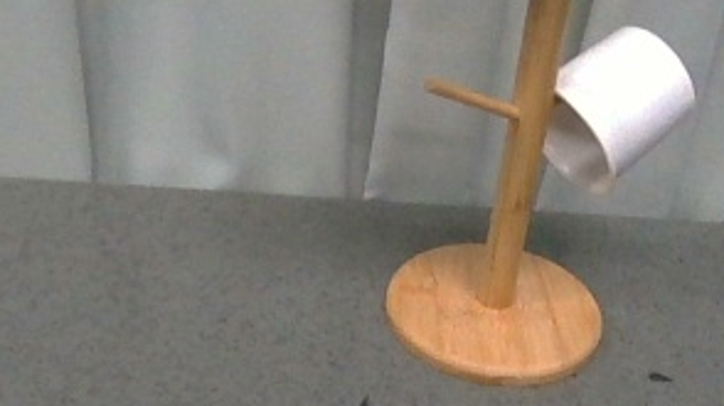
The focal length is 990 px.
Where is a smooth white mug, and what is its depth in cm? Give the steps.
Location: (624, 92)
Edges: (550, 161), (668, 49)
Span in pixels = sqrt((668 - 550)^2 + (161 - 49)^2) = 163 px
Physical span ≈ 9.1 cm
Distance = focal length * physical span / span in pixels = 990 * 9.1 / 163 = 55.3 cm
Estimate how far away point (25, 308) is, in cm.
58.0
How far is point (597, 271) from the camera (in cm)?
65.0
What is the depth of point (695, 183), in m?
0.704
